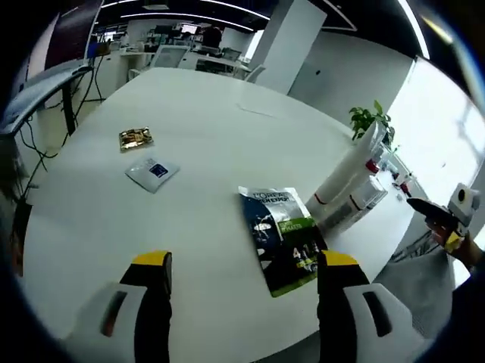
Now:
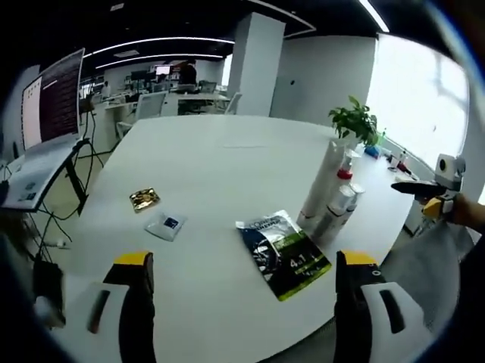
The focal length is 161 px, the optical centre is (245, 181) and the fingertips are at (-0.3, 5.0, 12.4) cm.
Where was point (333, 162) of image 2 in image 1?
[368, 150]
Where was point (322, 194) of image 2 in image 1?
[343, 182]
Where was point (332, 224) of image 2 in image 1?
[348, 217]
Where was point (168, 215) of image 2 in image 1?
[158, 161]
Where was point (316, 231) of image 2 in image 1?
[327, 220]
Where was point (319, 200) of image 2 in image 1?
[339, 187]
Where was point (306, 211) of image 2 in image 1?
[321, 195]
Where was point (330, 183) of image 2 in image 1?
[355, 171]
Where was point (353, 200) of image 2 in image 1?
[376, 198]
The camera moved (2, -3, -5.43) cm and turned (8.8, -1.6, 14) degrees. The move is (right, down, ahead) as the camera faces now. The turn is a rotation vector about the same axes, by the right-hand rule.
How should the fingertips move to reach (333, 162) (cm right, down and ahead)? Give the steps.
Same point in image 1: (368, 150)
Lens distortion: too large to triangulate
Depth ~ 22.3 cm
Right of the camera ~ 13.8 cm
Down from the camera ~ -2.8 cm
Offset = (right, down, depth) - fingertips = (13.8, -2.8, 22.3) - (-0.3, 5.0, 12.4) = (14.1, -7.8, 9.9) cm
Between the fingers? no
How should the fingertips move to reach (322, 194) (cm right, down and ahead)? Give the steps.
Same point in image 1: (343, 182)
Lens distortion: too large to triangulate
Depth ~ 25.5 cm
Right of the camera ~ 13.3 cm
Down from the camera ~ 2.4 cm
Offset = (right, down, depth) - fingertips = (13.3, 2.4, 25.5) - (-0.3, 5.0, 12.4) = (13.6, -2.6, 13.1) cm
Between the fingers? no
